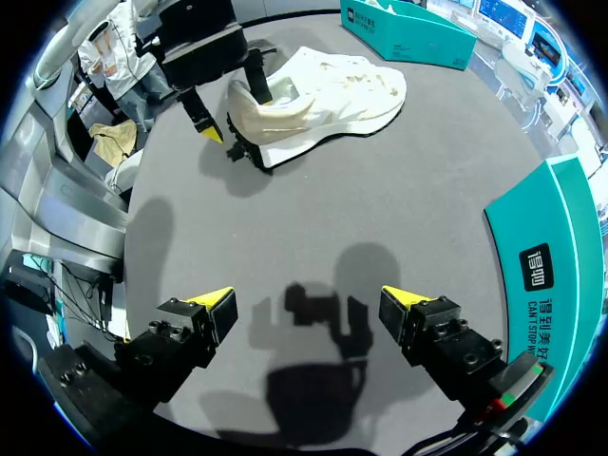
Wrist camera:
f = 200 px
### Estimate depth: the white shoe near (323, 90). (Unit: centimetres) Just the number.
20.0

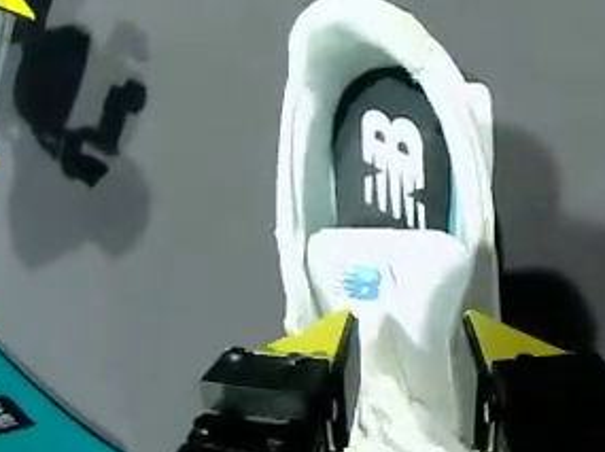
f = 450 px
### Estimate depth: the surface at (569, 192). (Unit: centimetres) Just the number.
20.4

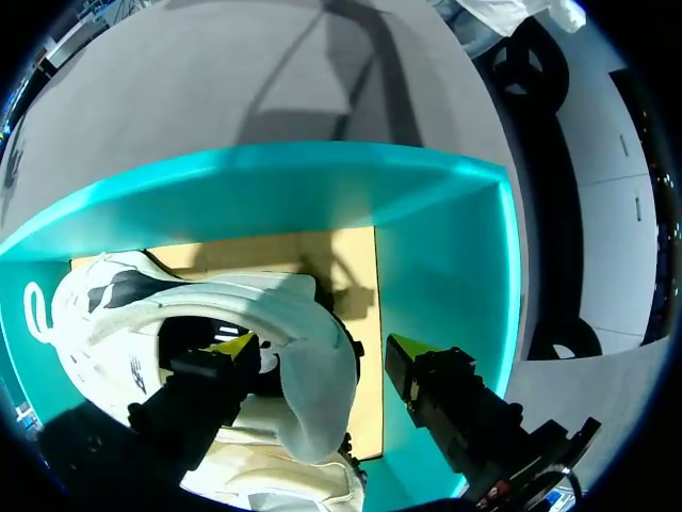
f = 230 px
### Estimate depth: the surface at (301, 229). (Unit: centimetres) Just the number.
16.9

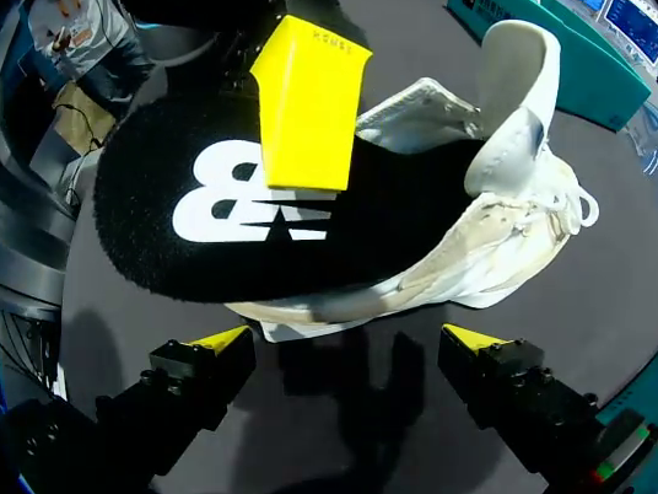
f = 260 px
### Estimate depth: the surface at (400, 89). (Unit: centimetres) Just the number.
24.6

